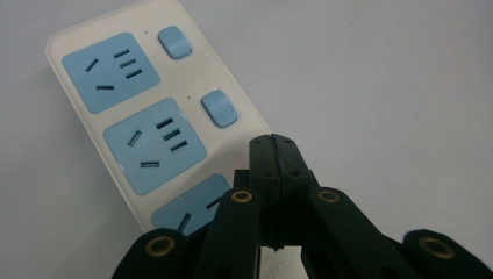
At full length, the blue switch at pixel (218, 106) measures close to 1.8 cm.
As far as I can tell, the power strip at pixel (171, 119) is 11.5 cm from the camera.
The true width of the blue switch at pixel (218, 106) is 1.2 cm.
From where the picture was taken, the blue switch at pixel (218, 106) is about 12.0 cm away.
